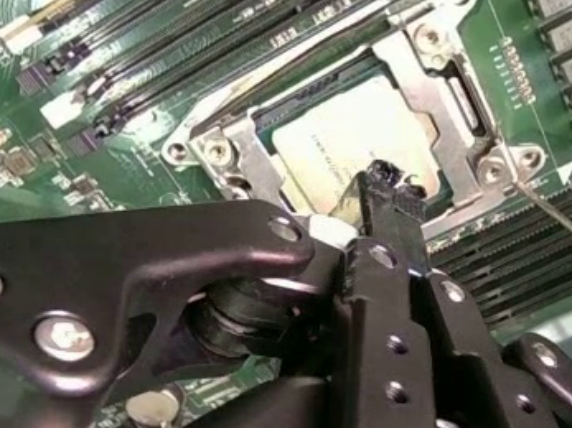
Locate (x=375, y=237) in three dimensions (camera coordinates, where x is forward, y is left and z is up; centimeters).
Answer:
(13.8, -1.9, -0.5)

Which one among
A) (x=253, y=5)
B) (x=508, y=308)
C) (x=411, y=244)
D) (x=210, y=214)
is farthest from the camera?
(x=508, y=308)

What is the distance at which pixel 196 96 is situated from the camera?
0.194 metres

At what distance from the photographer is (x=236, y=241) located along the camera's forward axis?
4.20 inches

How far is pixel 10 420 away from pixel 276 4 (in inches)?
5.47

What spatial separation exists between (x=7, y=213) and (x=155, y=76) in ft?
0.230

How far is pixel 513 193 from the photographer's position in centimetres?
20.2

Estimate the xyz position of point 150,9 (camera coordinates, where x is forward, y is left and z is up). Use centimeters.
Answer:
(18.2, 3.6, 5.5)

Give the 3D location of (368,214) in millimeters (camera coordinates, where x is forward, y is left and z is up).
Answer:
(149, -19, 0)

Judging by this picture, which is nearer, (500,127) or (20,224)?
(20,224)

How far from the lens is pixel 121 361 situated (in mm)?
76

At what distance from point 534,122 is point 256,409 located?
0.485ft

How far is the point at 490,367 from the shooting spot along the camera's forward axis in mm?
96

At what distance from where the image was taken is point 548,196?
20.5 centimetres

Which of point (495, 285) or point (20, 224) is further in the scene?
point (495, 285)

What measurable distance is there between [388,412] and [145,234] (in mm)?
44

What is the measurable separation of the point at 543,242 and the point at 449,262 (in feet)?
0.104

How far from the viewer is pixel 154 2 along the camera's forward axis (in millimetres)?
181

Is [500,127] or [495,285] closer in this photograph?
[500,127]

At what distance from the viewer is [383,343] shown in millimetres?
93

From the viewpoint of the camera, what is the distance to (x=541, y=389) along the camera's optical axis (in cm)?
9.7

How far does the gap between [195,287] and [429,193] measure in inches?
4.50

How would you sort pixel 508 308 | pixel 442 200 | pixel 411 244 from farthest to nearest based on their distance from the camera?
pixel 508 308 → pixel 442 200 → pixel 411 244
